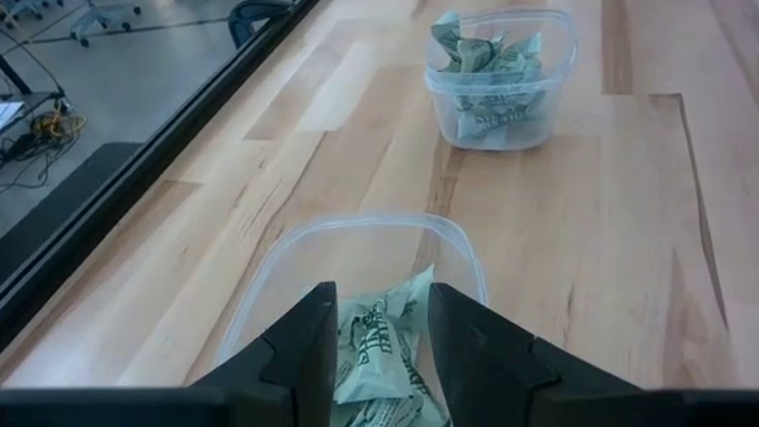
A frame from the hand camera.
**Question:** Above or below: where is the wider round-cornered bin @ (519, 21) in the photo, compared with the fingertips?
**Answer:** above

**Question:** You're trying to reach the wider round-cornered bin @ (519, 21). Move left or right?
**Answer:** right

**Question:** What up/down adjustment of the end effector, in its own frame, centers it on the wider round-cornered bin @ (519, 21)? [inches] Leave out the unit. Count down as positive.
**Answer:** -3.4

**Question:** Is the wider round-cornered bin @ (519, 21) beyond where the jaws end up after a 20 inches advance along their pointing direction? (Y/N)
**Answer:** N

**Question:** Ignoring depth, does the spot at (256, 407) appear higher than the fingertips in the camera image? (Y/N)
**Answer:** N

